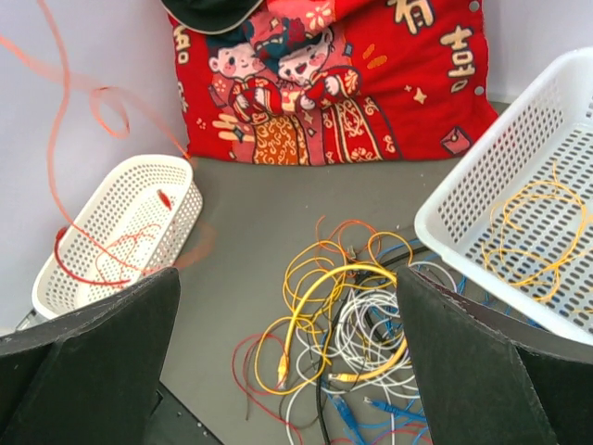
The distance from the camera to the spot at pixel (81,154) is 0.734 meters.
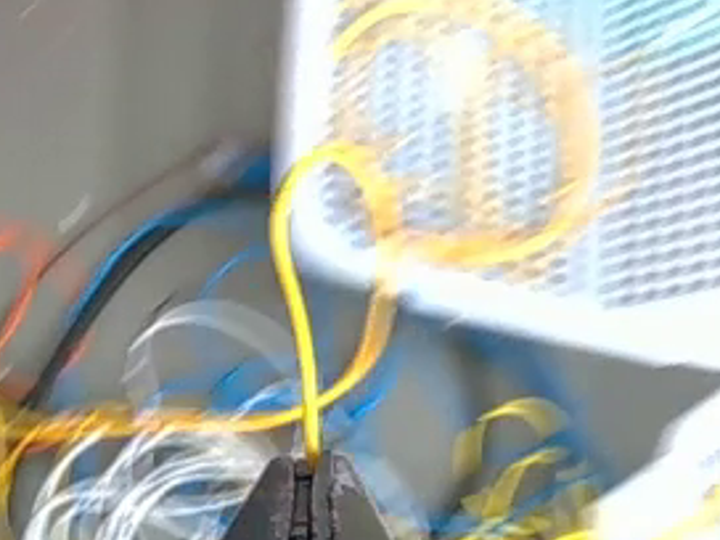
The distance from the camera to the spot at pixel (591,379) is 0.607 meters.
